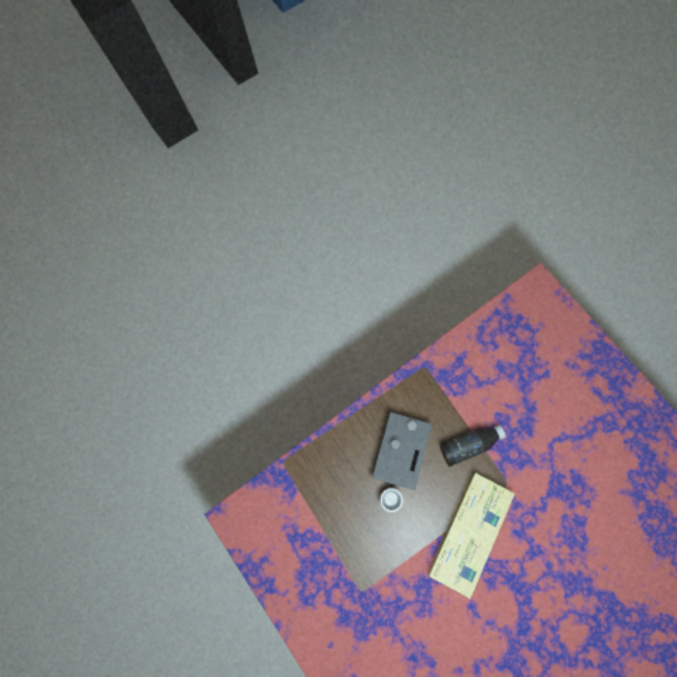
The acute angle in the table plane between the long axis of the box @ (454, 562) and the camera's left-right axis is 61 degrees.
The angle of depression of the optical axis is 74 degrees.
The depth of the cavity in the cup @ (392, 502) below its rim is 3.9 cm.
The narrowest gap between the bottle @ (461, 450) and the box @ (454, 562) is 3.2 cm.
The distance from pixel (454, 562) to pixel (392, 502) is 17.3 cm.
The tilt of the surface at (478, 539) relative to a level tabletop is 0 degrees.
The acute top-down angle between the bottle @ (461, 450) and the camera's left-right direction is 21 degrees.
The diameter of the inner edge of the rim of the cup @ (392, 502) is 4.1 cm.
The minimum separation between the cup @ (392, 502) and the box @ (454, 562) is 11.3 cm.
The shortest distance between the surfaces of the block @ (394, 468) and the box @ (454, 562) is 10.0 cm.
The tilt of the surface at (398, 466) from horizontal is 0 degrees.
